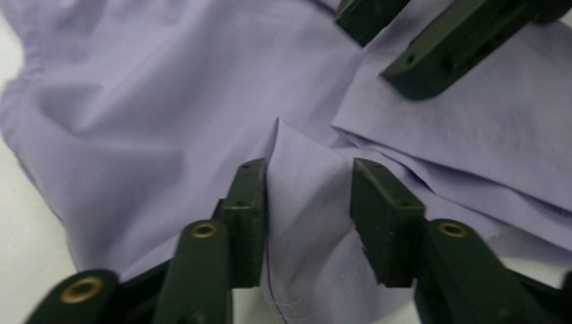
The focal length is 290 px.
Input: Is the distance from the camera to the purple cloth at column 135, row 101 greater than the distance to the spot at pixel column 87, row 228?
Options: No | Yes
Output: Yes
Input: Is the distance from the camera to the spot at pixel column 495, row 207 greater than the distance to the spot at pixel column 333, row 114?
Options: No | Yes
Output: No
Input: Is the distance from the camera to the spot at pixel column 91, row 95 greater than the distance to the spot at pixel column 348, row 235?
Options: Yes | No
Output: Yes
